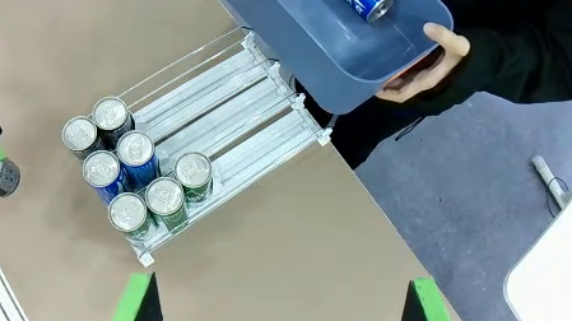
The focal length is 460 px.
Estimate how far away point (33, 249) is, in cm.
67.5
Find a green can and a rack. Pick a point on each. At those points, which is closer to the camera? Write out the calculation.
Green can: pixel (193, 167), depth ≈ 61.4 cm
Rack: pixel (221, 103), depth ≈ 79.3 cm
Comparison: 61.4 < 79.3
Closer: green can
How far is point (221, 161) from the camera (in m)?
0.76
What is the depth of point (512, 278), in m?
0.78
